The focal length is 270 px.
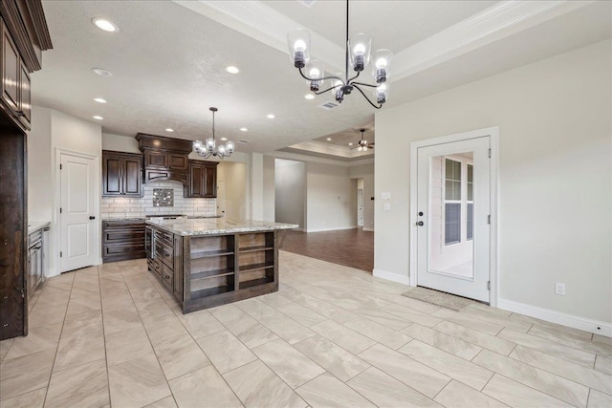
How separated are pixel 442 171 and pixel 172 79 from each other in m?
3.80

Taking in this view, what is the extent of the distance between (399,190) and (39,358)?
4402 millimetres

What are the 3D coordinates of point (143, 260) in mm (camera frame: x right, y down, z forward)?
(-3456, 1203, 5820)

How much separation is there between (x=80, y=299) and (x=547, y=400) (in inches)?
187

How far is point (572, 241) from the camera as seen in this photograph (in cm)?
275

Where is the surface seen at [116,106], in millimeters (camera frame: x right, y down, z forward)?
(-3048, -1566, 4383)

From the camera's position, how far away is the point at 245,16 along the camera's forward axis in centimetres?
249

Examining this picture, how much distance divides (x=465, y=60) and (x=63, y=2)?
12.1 ft

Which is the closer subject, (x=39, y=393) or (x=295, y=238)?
(x=39, y=393)

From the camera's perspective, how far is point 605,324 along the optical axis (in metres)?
2.56

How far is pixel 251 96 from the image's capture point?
4.00 metres

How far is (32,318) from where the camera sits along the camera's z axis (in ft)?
9.46

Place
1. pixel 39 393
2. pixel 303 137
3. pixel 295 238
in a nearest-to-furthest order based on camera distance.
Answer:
pixel 39 393, pixel 303 137, pixel 295 238

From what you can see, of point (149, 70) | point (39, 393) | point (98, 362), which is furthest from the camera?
point (149, 70)

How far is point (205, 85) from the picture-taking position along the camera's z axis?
363 cm

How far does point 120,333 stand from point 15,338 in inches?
34.9

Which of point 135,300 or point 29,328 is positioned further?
point 135,300

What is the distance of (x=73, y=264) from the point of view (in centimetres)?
491

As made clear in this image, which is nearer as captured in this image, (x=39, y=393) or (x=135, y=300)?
(x=39, y=393)

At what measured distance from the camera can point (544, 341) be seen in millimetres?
2445

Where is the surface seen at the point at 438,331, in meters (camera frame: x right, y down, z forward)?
(1.28, 1.23, 2.64)

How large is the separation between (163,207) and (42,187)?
2.56 metres

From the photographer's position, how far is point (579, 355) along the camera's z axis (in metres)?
2.21
